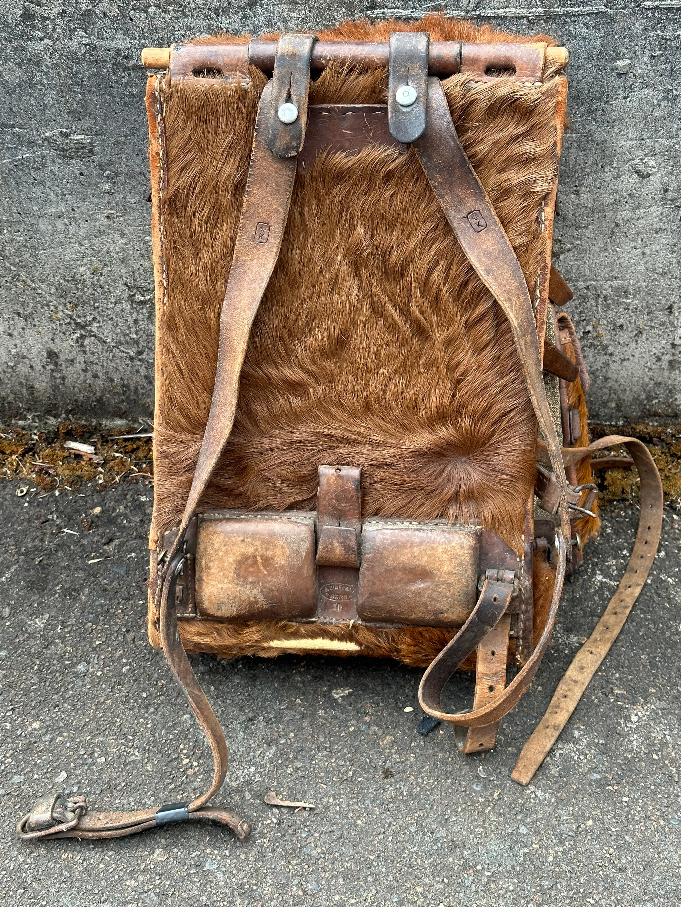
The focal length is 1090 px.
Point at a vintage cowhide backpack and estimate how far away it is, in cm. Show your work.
Pixel: (369, 371)
Endpoints: (248, 828), (362, 22)
Apparent size = √((362 − 248)² + (828 − 22)²) = 814 px
True size ≈ 64.5 cm
Depth = focal length × true size / apparent size = 1090 × 64.5 / 814 = 86.4 cm
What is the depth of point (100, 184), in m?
1.083
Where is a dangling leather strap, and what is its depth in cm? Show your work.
Pixel: (218, 432)
Endpoints: (125, 834), (300, 40)
Apparent size = √((300 − 125)² + (834 − 40)²) = 813 px
True size ≈ 62.5 cm
Depth = focal length × true size / apparent size = 1090 × 62.5 / 813 = 83.8 cm
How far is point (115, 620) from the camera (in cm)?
101.6
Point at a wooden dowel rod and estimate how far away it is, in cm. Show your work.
Pixel: (352, 54)
Endpoints: (142, 54), (566, 54)
Apparent size = 566 − 142 = 424 px
True size ≈ 31.6 cm
Depth = focal length × true size / apparent size = 1090 × 31.6 / 424 = 81.2 cm
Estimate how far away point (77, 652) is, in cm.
98.5
